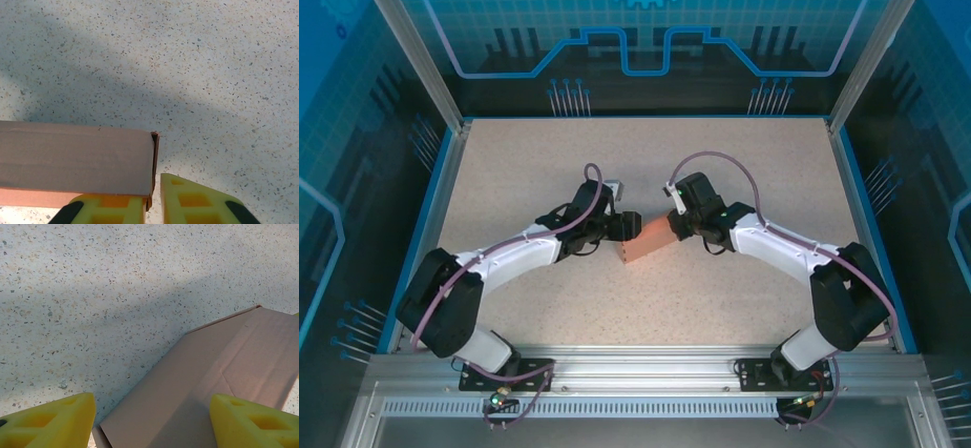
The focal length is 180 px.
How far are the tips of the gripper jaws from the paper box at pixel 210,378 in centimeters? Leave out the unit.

4

